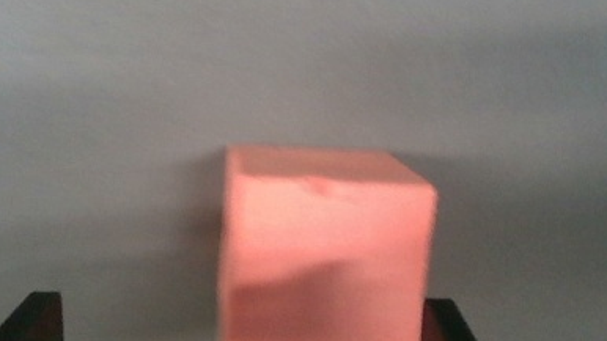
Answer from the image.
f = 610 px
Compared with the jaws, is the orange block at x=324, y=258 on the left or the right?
right
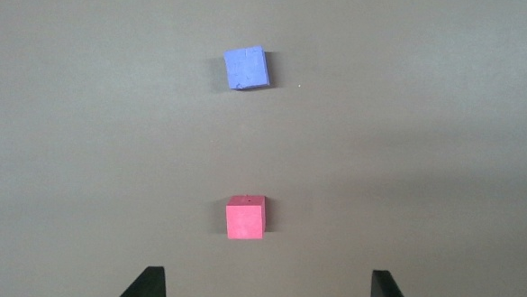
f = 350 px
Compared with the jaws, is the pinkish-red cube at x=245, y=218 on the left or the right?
left
